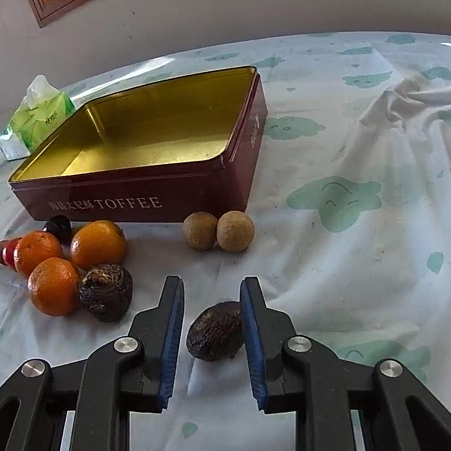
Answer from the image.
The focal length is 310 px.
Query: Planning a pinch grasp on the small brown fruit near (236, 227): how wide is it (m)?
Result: 0.022 m
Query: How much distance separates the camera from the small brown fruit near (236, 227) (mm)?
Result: 181 mm
